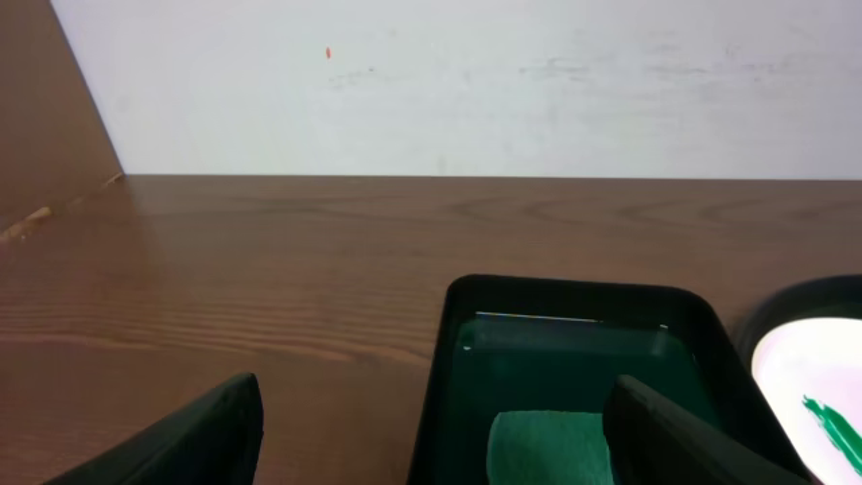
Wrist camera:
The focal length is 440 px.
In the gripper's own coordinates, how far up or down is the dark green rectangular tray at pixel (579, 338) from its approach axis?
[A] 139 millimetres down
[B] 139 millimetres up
[A]
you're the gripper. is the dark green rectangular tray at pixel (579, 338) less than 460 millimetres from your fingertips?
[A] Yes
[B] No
[A]
